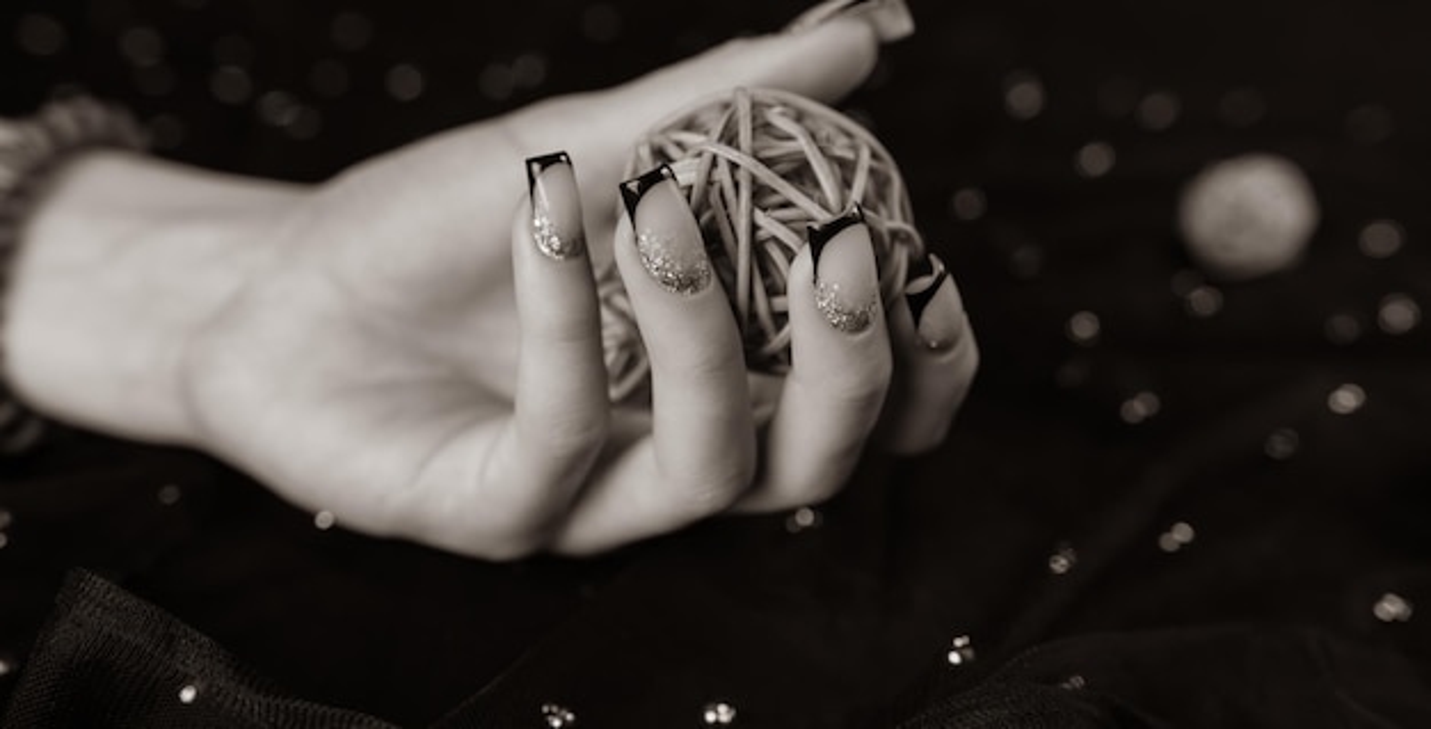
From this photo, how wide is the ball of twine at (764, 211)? 58 millimetres
